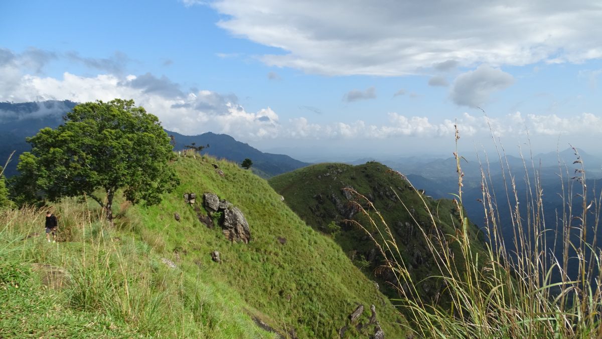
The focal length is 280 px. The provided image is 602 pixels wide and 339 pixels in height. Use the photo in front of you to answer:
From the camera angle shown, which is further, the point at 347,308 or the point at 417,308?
the point at 347,308

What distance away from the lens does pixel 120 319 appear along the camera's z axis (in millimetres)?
4809

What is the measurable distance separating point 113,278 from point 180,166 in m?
27.5

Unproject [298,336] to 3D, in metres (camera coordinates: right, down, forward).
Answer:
(-0.20, 11.88, 20.23)

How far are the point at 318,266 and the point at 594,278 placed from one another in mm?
28151

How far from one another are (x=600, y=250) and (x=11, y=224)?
37.4 feet

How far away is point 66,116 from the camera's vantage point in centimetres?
1709

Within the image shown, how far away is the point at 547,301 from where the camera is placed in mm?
3141

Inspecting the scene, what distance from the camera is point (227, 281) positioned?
21.7 metres

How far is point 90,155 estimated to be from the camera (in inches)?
631

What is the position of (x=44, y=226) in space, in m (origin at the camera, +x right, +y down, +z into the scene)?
(-7.84, 1.76, 8.68)

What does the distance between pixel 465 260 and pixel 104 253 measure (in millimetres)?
7206

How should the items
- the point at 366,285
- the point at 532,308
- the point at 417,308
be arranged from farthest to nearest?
the point at 366,285 > the point at 417,308 > the point at 532,308

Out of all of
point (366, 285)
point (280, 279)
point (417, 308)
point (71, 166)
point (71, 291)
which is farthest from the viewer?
point (366, 285)

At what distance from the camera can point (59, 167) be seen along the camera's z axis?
14914 millimetres

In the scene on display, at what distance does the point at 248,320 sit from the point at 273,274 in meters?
14.0

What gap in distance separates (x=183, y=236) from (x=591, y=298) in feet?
81.0

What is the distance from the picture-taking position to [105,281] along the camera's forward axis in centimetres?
523

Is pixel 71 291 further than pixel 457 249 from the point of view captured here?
No

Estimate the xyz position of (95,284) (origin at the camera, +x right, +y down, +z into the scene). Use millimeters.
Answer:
(-3640, 2035, 5020)

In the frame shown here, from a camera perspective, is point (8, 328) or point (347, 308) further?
point (347, 308)

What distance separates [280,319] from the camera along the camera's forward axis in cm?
2181

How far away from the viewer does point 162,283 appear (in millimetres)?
6504
